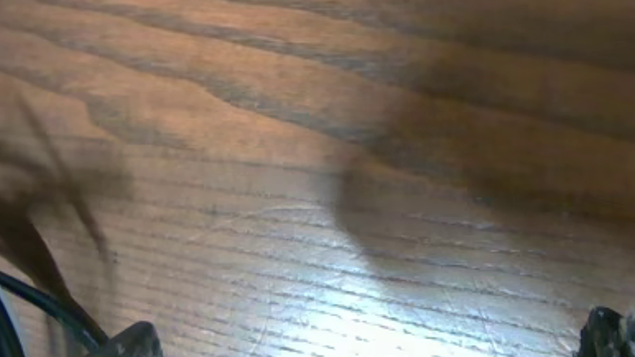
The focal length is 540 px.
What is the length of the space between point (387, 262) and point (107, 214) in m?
0.090

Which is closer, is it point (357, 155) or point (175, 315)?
point (357, 155)

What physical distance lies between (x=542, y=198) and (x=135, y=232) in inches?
4.64

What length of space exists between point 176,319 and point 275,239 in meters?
0.042

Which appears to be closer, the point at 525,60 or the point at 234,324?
the point at 525,60

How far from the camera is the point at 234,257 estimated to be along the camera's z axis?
0.510 ft

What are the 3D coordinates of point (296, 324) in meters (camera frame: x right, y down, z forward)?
(-0.005, 0.041, 0.149)

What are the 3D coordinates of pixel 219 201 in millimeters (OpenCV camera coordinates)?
(-28, 7, 156)

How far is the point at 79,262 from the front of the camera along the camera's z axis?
0.576 ft

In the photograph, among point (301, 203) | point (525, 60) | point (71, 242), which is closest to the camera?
point (525, 60)

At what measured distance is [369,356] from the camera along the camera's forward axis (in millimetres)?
142

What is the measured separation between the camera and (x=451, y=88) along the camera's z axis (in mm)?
131

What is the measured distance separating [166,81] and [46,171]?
0.176 ft

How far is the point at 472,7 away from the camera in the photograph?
128 mm

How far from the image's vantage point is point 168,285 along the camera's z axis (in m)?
0.164

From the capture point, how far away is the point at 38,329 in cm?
18.4

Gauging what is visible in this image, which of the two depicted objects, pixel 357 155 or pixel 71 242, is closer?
pixel 357 155

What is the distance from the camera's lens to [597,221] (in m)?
0.120

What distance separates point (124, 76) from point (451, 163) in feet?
0.334

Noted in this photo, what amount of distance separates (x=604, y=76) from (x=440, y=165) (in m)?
0.043

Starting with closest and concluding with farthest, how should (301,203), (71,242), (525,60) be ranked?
(525,60)
(301,203)
(71,242)

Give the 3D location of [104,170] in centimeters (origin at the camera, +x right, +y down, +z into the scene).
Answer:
(-6.5, -0.3, 17.0)

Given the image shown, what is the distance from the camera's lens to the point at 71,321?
177mm
